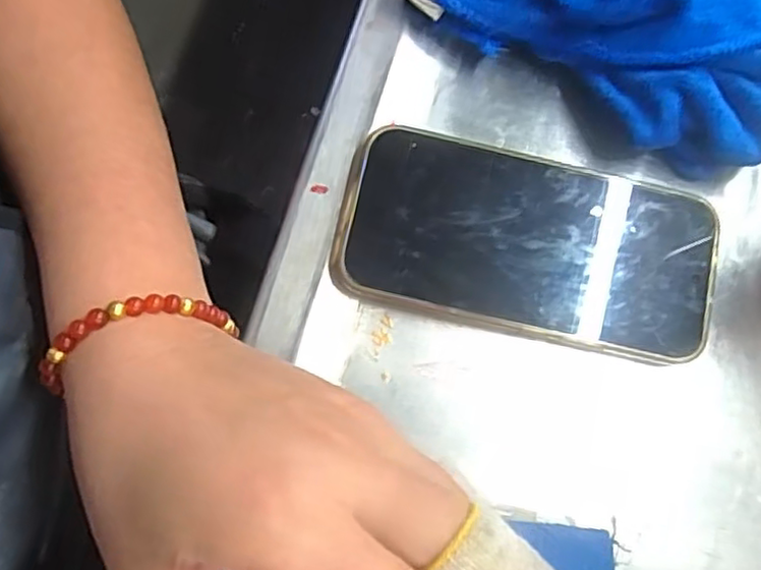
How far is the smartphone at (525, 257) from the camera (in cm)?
28.5
